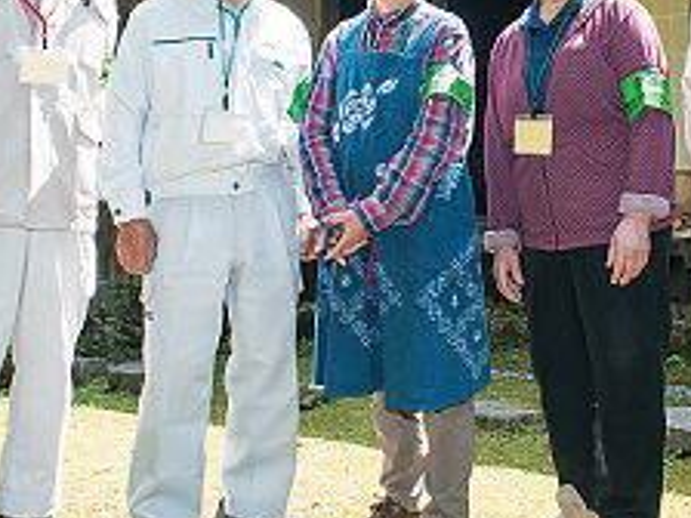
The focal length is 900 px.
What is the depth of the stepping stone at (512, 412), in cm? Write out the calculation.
Edges: (475, 414), (541, 414)
Real span ≈ 32.4 cm
Apparent span = 541 − 475 = 66 px
Distance = focal length × real span / apparent span = 900 × 32.4 / 66 = 441.8 cm
